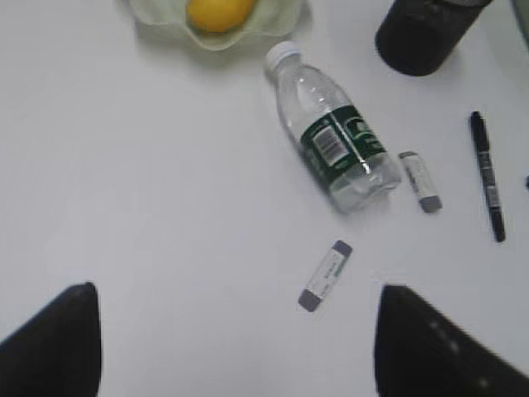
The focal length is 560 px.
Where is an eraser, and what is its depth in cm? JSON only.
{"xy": [325, 277], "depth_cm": 46.2}
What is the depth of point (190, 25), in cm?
57.8
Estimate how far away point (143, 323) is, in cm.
43.3
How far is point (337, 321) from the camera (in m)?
0.456
